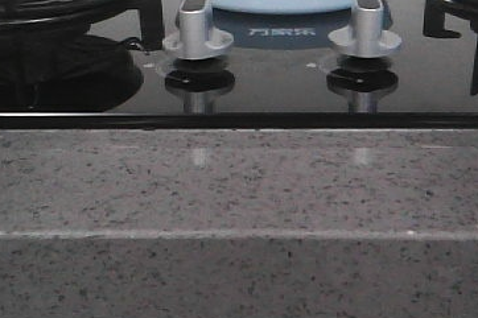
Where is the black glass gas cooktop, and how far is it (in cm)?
(280, 71), 84.8 cm
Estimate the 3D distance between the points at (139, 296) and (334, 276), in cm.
7.4
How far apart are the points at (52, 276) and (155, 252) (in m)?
0.041
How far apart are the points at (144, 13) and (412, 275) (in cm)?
38.9
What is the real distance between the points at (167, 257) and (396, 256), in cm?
8.4
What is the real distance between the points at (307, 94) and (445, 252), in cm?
62.9
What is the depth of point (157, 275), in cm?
24.1
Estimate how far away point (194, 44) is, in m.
0.350
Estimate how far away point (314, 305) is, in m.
0.245
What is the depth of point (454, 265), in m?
0.237
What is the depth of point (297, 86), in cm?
85.5
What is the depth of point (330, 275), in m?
0.239
